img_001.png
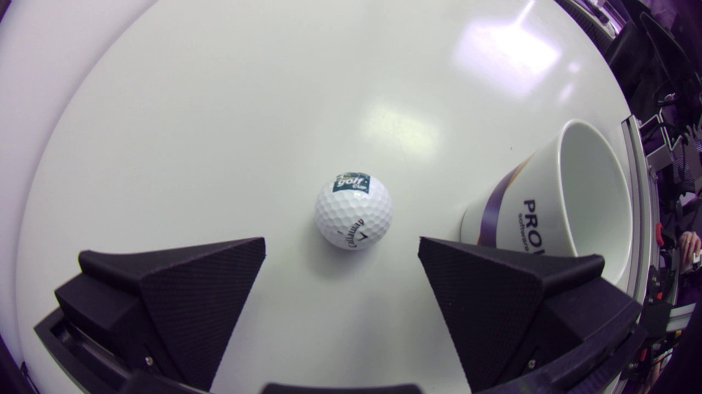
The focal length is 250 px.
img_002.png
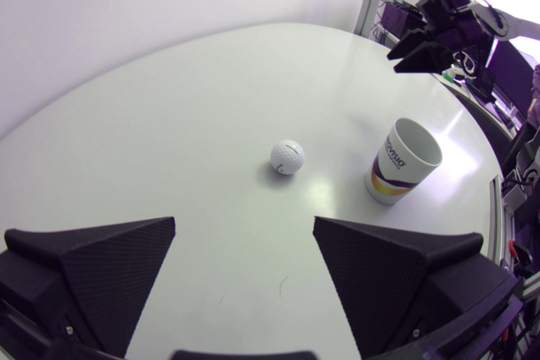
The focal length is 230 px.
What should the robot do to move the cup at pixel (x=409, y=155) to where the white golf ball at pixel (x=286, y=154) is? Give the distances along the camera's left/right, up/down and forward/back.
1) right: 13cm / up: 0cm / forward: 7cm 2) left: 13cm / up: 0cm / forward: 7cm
2)
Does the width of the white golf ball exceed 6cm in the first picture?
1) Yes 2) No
2)
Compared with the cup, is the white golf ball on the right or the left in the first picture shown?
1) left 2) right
1)
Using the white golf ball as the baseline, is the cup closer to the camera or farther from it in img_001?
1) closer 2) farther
1)
